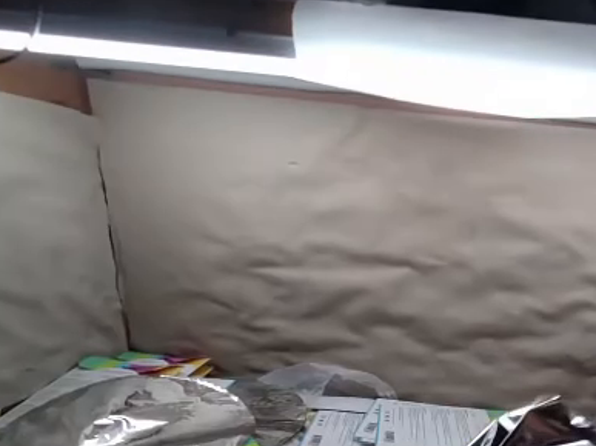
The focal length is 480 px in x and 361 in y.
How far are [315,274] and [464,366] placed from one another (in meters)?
0.279

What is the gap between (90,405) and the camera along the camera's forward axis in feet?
2.264

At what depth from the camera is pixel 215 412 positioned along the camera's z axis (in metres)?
0.626

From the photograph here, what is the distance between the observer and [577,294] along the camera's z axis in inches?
23.20

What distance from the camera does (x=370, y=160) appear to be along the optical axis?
657mm

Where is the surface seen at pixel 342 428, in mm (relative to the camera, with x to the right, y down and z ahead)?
(42, 357, 602)

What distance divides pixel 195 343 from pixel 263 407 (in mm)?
186

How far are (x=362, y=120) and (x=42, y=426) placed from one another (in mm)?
626

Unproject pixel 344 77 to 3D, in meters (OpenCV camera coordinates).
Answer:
(0.045, -0.152, 0.481)

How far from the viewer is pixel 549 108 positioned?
431 millimetres

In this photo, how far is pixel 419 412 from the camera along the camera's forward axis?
0.627 meters

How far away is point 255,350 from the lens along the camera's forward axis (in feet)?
2.547

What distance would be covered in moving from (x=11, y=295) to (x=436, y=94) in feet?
1.726

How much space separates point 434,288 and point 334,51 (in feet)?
1.174

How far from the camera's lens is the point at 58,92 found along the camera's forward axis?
2.366 ft

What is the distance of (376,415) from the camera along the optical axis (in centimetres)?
63.3

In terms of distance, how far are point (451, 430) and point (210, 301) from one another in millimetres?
438

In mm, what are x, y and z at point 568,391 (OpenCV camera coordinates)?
(386, 310, 597)
